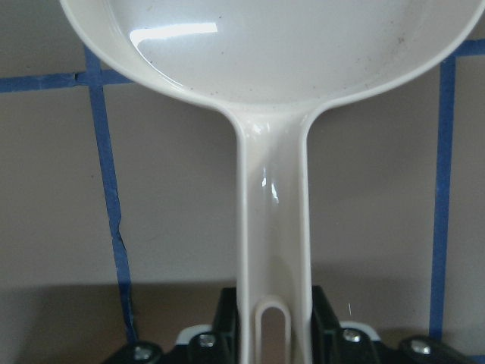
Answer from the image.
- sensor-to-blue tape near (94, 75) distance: 24 cm
